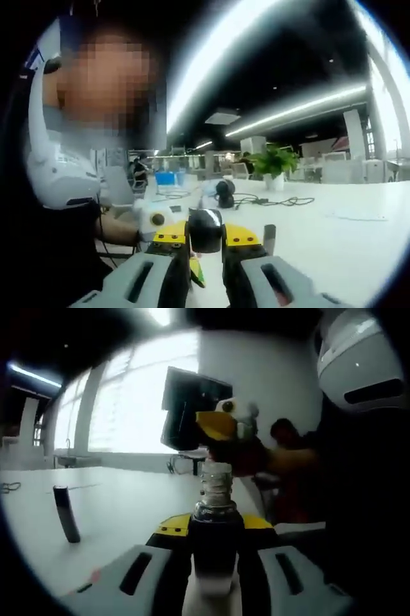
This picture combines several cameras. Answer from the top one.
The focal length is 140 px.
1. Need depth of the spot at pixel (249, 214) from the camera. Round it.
52 centimetres
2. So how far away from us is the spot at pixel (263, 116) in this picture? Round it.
402 centimetres
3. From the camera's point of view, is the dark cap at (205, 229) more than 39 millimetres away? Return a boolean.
true
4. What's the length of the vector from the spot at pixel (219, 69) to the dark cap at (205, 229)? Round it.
264 centimetres
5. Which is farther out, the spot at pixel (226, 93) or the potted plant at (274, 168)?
the spot at pixel (226, 93)
